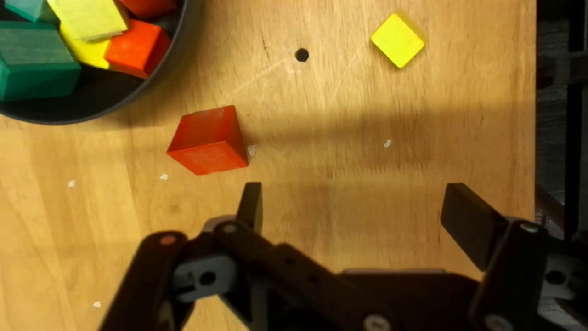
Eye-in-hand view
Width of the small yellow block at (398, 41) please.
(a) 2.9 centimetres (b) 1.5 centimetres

a

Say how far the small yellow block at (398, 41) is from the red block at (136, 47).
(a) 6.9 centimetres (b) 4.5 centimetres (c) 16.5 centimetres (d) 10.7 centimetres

c

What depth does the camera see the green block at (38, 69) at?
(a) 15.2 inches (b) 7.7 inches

b

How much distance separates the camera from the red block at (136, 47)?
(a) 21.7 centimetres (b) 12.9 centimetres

a

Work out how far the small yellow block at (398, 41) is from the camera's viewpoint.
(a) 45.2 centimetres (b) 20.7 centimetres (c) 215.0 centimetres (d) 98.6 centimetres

b

